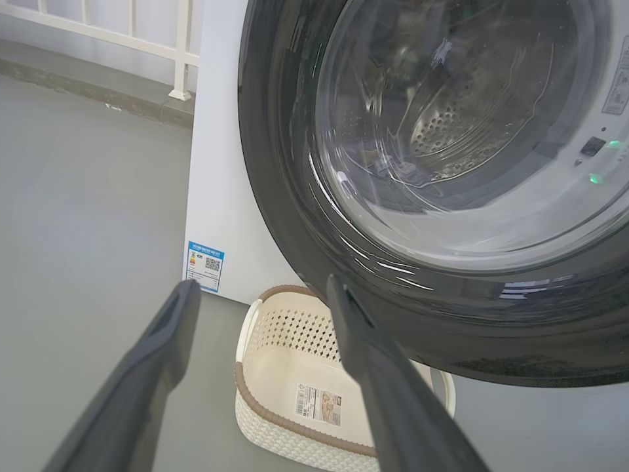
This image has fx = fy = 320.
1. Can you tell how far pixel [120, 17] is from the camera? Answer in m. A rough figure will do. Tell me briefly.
Estimated at 0.91 m.
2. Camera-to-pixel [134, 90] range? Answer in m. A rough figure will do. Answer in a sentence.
It's 0.99 m away.
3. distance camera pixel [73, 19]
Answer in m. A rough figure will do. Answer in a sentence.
It's 0.92 m away.
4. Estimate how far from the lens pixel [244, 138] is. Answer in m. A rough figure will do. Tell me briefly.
Approximately 0.38 m.
